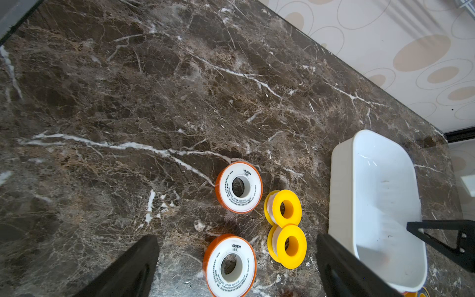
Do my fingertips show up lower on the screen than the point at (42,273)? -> No.
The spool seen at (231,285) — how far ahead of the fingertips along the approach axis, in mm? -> It's 57 millimetres.
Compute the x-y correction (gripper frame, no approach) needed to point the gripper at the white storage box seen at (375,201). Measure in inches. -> To center the white storage box seen at (375,201) on the tool axis, the gripper moves 12.5 inches right and 7.3 inches down.
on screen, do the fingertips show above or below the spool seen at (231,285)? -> In the shot, the fingertips are above the spool seen at (231,285).
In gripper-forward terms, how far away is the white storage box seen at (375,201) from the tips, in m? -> The white storage box seen at (375,201) is 0.224 metres ahead.
